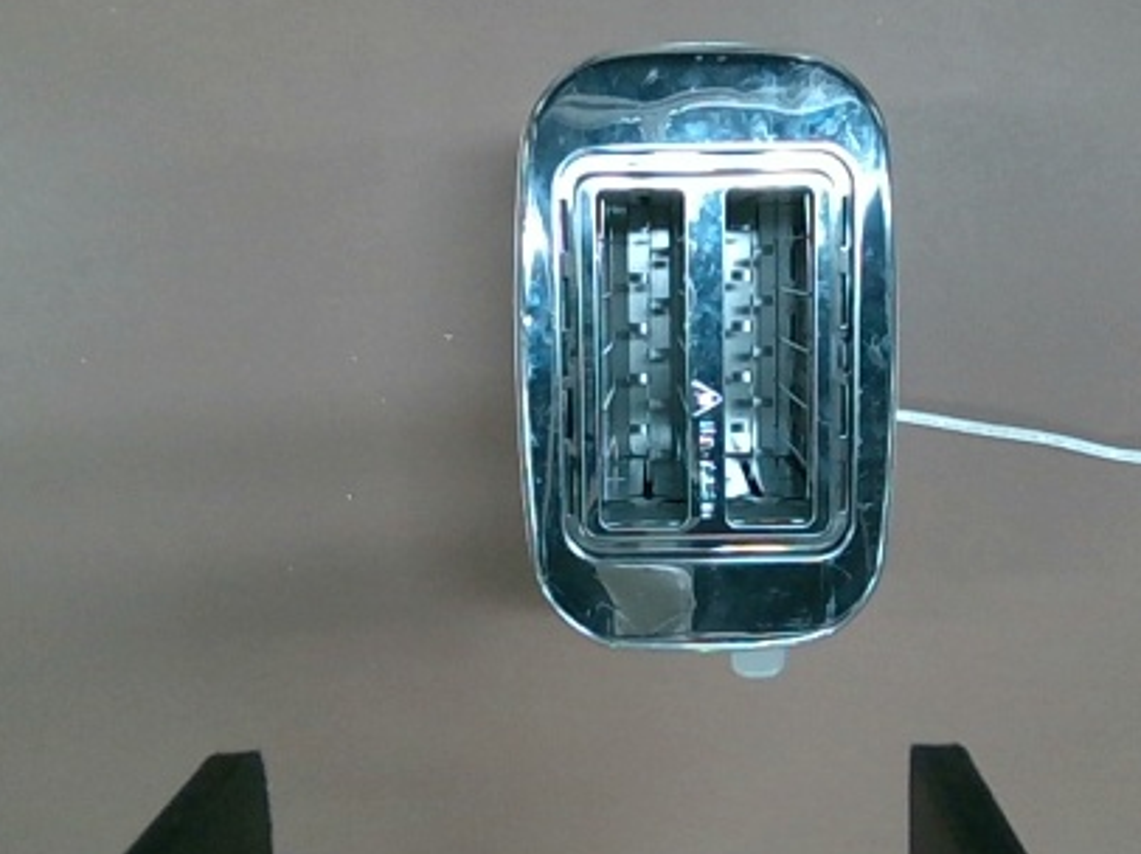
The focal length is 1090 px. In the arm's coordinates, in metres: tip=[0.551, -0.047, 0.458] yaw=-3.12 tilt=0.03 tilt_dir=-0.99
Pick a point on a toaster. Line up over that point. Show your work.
Toaster: at (706, 383)
Going straight down, the gripper lands at: (644, 432)
Error right in the picture ≈ 0.028 m
Error up in the picture ≈ 0.029 m
Picture right, in the arm's axes = (cos(yaw), sin(yaw)) = (cos(-3.12), sin(-3.12)) = (-1.000, -0.022)
Picture up, in the arm's axes = (-sin(yaw), cos(yaw)) = (0.022, -1.000)
Move = error right × picture right + error up × picture up = 0.028 × (-1.000, -0.022) + 0.029 × (0.022, -1.000) = (-0.027, -0.030) m
Goal = tip + move = (0.551, -0.047) + (-0.027, -0.030) = (0.524, -0.077) m
Length of the move = √((-0.027)² + (-0.030)²) = 0.040 m
Lined up already (within 0.02 m)? 0.040 ≥ 0.02, so no
